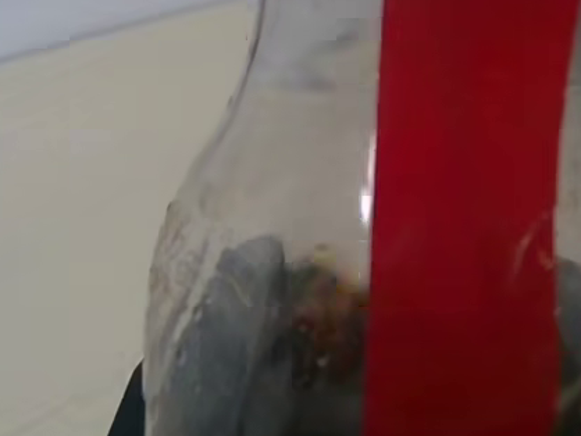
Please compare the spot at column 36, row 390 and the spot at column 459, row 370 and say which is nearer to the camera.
the spot at column 459, row 370
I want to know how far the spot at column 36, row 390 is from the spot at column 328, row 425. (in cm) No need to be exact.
16 centimetres
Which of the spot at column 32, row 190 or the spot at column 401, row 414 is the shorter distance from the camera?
the spot at column 401, row 414
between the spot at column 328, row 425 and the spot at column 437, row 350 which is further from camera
the spot at column 437, row 350
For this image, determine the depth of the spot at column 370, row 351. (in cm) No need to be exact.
8 centimetres
